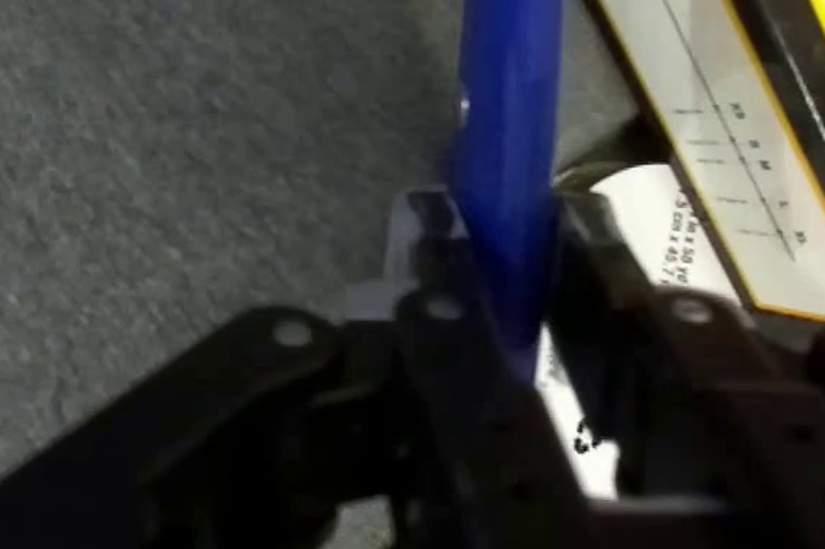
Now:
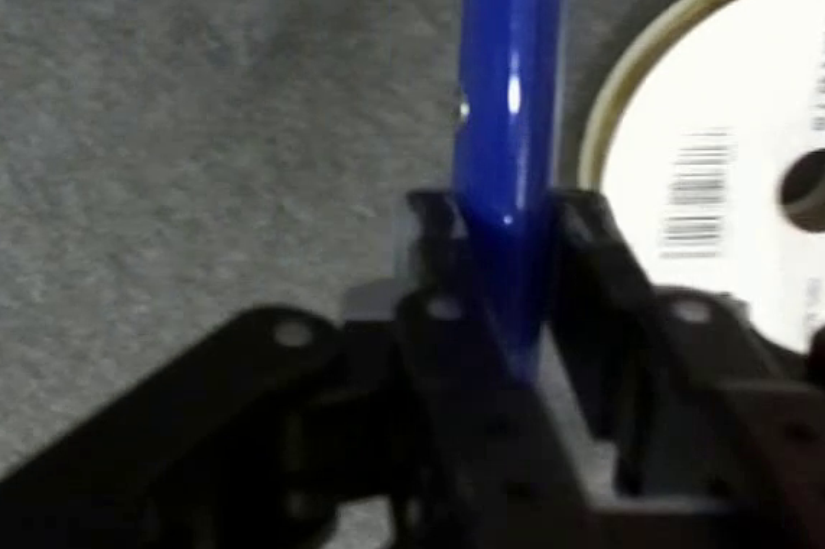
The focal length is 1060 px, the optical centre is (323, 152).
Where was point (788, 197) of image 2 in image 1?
hidden
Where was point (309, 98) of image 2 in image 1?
[229, 227]
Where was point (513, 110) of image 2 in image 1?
moved
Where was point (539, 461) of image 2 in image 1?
on the gripper
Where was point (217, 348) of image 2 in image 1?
on the gripper
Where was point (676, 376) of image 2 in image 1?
on the gripper
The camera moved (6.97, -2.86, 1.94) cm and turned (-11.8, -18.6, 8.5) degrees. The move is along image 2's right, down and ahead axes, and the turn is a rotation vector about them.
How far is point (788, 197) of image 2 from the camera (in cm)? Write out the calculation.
In image 1: hidden, so can't triangulate
Estimated depth ≈ 24.7 cm
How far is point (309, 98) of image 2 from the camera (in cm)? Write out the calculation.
In image 1: (229, 227)
Lens distortion: small
Corrected for the turn = (229, 227) rotated by (11.8, 18.6, -8.5) degrees = (574, -7)
Shift in x = 574 - 309 = 265 px
Pixels from centre = 574 - 323 = 251 px
Depth = (focal length * move right - pixels from centre * move ahead) / shift = (1060 * 6.97 - 251 * 1.94) / 265 = (7388.2 - 486.94) / 265 = 6901.26 / 265 = 26.0 cm
